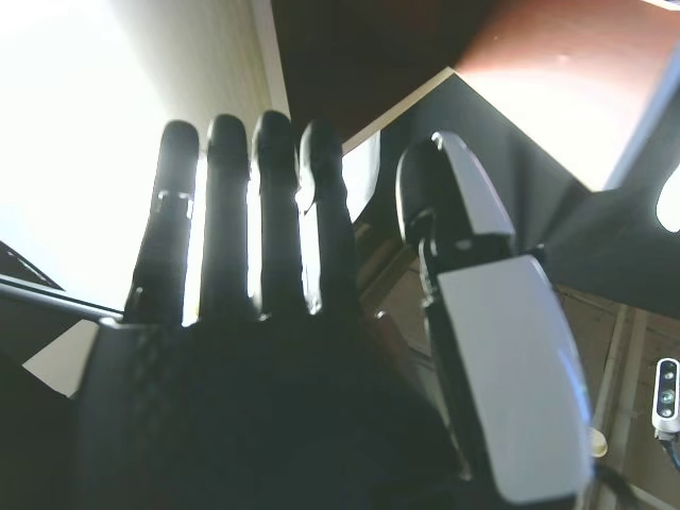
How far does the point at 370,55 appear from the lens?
28.8cm

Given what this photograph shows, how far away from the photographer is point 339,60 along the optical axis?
26.9cm

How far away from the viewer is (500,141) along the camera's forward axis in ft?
2.451

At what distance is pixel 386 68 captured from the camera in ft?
0.964

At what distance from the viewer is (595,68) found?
238mm

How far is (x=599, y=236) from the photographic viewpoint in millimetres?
769

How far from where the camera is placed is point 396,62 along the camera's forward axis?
0.303 metres

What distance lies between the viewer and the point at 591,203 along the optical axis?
0.738m

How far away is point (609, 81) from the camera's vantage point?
232 mm
